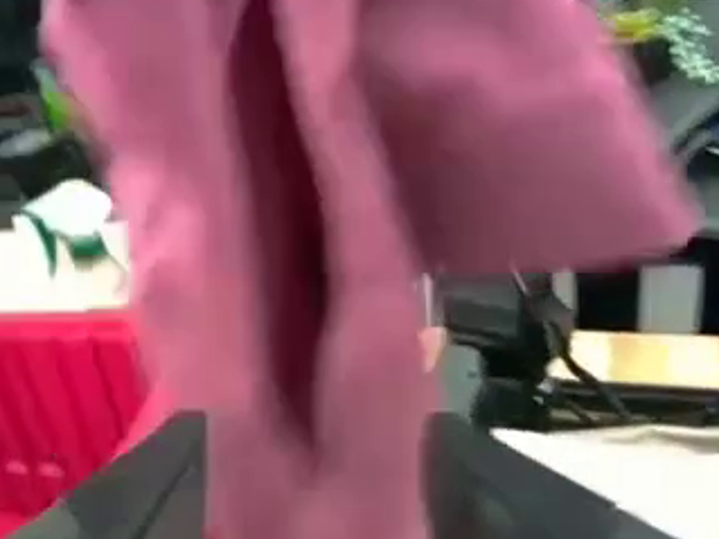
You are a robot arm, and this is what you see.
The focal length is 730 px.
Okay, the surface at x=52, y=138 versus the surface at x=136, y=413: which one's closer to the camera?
The surface at x=136, y=413.
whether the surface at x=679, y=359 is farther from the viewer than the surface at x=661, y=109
No.
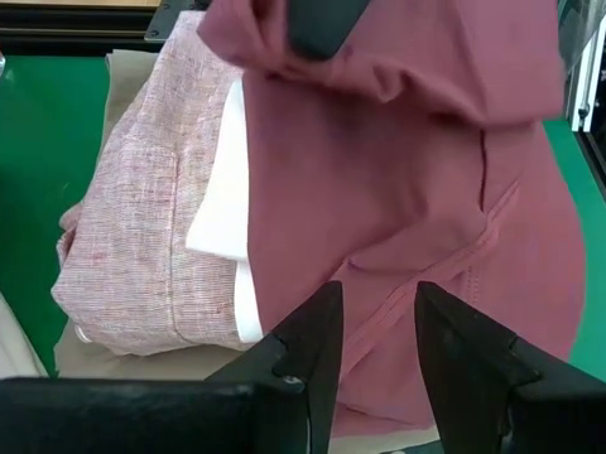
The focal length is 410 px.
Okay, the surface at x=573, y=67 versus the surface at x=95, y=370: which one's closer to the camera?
The surface at x=95, y=370.
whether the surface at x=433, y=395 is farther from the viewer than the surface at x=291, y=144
No.
